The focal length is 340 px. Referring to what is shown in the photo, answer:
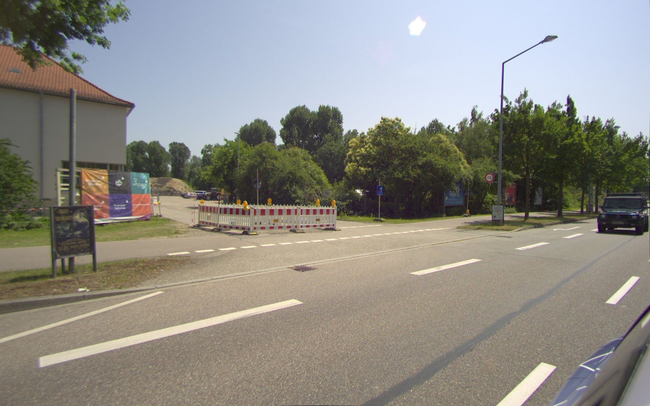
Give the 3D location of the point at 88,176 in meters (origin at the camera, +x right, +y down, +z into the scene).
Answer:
(-10.67, -1.00, 15.44)

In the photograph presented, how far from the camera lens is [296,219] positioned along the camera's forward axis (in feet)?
73.6

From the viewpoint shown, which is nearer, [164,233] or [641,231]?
[164,233]

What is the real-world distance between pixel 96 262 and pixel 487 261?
369 inches

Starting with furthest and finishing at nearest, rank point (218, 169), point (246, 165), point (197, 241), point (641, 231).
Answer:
point (218, 169) → point (246, 165) → point (641, 231) → point (197, 241)

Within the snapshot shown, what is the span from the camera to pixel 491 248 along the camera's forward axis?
426 inches

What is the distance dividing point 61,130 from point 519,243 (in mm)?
29015

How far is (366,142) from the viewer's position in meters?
31.7

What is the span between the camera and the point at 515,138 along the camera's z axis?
23.8m

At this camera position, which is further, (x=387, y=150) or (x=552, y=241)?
(x=387, y=150)

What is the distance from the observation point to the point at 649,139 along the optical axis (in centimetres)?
3949

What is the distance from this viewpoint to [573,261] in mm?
8534

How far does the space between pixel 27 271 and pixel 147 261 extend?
2.07m

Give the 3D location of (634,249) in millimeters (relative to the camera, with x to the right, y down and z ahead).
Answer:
(10108, 1566, 10812)

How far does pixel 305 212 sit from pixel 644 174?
68.3m

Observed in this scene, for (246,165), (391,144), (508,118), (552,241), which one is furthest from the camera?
(246,165)

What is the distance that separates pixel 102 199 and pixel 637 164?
2361 inches

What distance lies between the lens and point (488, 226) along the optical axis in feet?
61.7

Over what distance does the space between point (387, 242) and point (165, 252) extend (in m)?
7.09

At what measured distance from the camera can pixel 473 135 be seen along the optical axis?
158 ft

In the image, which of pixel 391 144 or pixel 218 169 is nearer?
pixel 391 144

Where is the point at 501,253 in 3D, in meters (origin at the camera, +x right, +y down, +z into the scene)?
(5.27, 1.53, 9.79)

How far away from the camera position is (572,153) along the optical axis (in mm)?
28347
